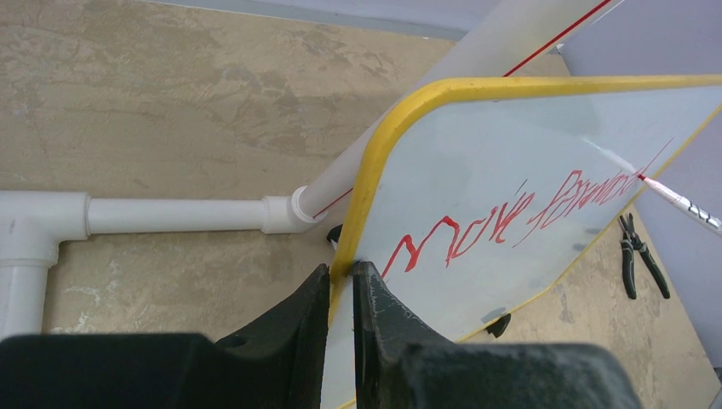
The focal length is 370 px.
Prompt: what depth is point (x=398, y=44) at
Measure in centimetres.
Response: Approximately 52.2 cm.

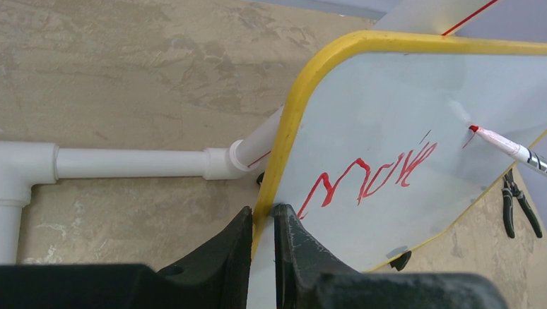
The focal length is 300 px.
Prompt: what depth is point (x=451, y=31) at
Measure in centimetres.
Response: Approximately 12.8 cm.

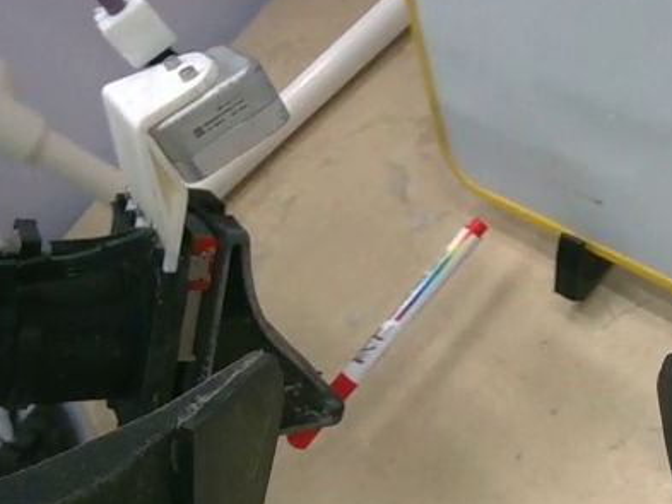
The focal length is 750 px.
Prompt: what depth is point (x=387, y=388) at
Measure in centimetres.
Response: Approximately 39.2 cm.

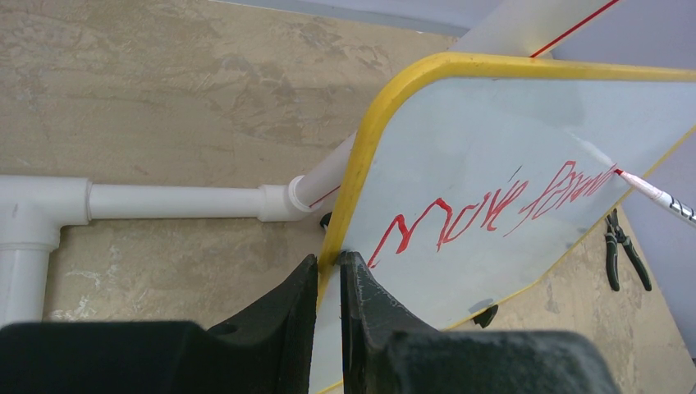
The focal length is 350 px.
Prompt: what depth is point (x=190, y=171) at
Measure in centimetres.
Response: Approximately 30.7 cm.

